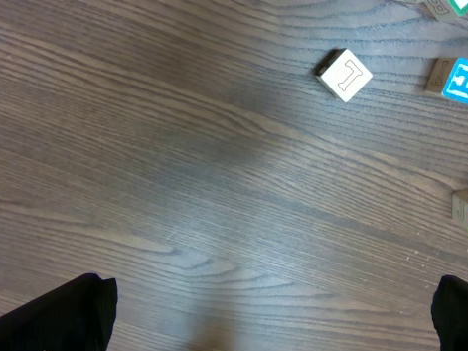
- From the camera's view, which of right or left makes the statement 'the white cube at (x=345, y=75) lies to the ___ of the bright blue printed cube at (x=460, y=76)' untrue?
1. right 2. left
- 1
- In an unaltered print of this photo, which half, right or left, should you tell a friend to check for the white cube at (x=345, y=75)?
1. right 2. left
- 1
